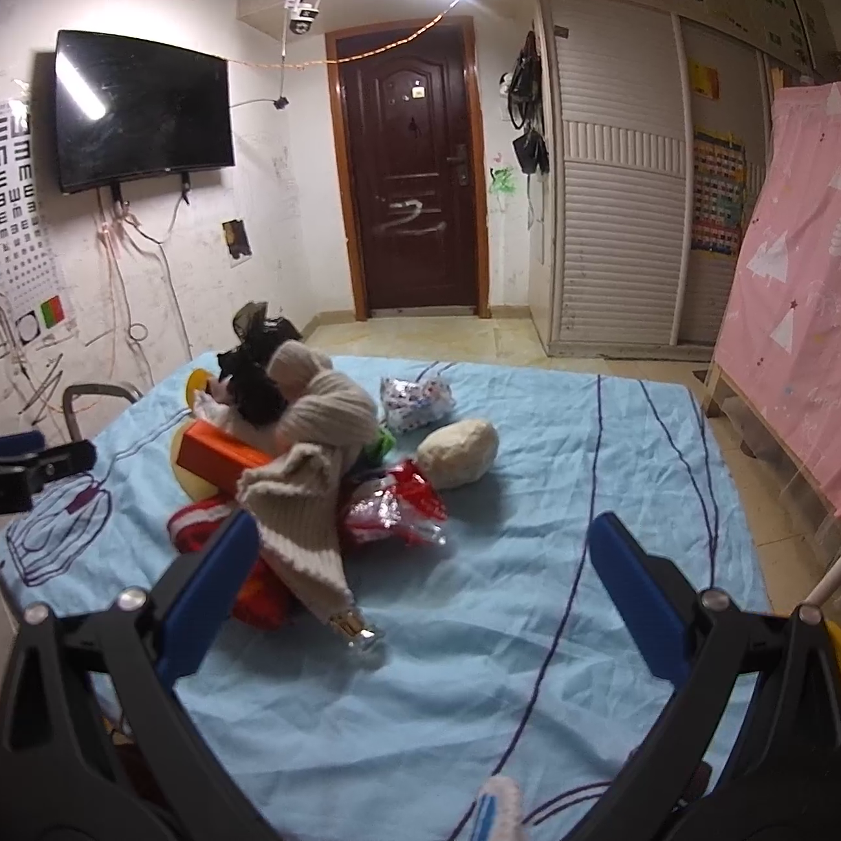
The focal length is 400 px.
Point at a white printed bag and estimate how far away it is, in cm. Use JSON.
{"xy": [418, 402], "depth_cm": 29.3}
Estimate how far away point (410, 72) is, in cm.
179.7
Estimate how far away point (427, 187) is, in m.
2.21
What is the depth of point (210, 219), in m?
1.40
